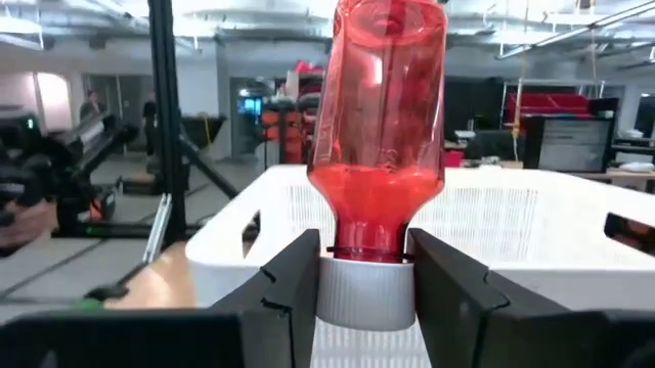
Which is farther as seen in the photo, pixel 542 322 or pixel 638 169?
pixel 638 169

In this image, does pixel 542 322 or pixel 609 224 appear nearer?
pixel 542 322

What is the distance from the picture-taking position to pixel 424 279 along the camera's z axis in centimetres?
8.4

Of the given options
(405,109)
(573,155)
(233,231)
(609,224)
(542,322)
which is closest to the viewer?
(542,322)

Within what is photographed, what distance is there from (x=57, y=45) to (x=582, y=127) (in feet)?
18.352

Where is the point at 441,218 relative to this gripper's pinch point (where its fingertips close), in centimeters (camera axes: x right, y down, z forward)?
(13.4, 2.4, 31.5)

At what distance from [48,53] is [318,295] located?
563.2 cm

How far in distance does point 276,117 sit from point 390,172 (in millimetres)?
2401

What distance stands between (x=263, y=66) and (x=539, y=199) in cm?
437.9

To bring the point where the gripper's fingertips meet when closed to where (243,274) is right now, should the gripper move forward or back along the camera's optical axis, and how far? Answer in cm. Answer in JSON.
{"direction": "forward", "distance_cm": 3.9}

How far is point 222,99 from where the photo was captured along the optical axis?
4410mm

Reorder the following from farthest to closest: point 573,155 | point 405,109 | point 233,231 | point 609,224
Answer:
point 573,155, point 609,224, point 233,231, point 405,109

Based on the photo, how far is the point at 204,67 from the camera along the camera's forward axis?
14.258 feet

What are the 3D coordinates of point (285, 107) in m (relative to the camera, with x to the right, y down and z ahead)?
(-0.314, -0.551, 2.360)

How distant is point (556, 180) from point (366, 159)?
0.406 meters

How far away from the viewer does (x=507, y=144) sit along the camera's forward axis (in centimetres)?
236.5

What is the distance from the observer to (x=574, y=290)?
15.5cm

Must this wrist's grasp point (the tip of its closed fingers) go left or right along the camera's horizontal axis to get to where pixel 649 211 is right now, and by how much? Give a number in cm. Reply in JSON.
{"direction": "right", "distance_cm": 28.0}

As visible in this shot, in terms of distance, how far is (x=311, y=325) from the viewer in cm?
8.6

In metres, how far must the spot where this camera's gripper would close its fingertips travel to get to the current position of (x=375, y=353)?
0.098

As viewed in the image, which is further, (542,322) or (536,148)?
(536,148)

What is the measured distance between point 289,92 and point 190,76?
2.500 metres

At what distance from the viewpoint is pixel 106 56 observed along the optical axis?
4156 mm

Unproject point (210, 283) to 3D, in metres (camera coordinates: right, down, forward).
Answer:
(-0.053, 0.044, 0.148)

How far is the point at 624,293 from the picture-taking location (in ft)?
0.527

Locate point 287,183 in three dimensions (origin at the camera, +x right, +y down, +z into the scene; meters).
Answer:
(-0.052, -0.002, 0.409)

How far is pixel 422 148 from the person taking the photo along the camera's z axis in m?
0.095
